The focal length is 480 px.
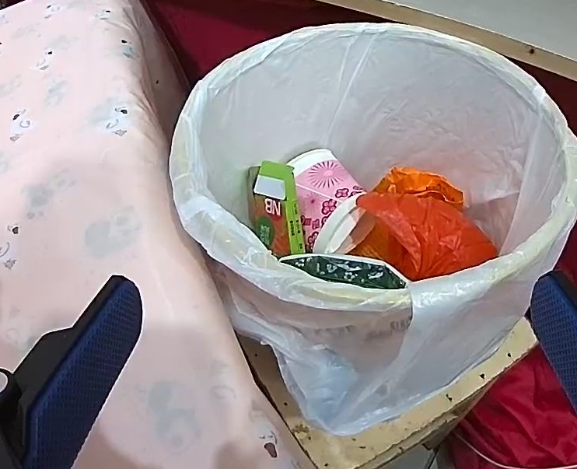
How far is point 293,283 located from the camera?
0.694 ft

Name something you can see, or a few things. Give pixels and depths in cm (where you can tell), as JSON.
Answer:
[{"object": "green-patterned lid", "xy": [342, 269]}, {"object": "green carton", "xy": [275, 215], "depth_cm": 37.2}, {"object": "orange plastic bag", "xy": [427, 231], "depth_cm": 33.9}, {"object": "pink flowered paper cup", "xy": [326, 191], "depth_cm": 38.5}, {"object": "white trash bin", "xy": [521, 122], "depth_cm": 30.8}]

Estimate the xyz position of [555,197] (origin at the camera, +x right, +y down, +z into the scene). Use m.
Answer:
(0.151, -0.017, 0.244)

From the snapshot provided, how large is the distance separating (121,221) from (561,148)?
0.869ft

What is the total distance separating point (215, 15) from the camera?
60.5cm

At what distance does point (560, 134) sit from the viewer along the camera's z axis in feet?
0.86

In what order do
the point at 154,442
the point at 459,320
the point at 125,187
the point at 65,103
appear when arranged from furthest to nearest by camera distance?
the point at 65,103
the point at 125,187
the point at 459,320
the point at 154,442

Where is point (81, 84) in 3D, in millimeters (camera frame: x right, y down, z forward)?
(-172, -114, 354)

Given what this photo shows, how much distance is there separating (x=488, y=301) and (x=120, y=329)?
17.5 cm

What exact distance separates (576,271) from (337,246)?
0.38 m

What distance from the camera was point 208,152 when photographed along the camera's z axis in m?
0.31

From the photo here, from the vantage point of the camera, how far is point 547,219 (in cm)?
22.7

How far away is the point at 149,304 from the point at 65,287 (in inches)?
2.02

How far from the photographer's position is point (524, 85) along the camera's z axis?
0.969 feet

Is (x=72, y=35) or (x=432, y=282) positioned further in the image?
(x=72, y=35)

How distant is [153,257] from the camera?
0.25 meters

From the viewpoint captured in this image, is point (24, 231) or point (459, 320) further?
point (24, 231)

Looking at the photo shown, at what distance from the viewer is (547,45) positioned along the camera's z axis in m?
0.30
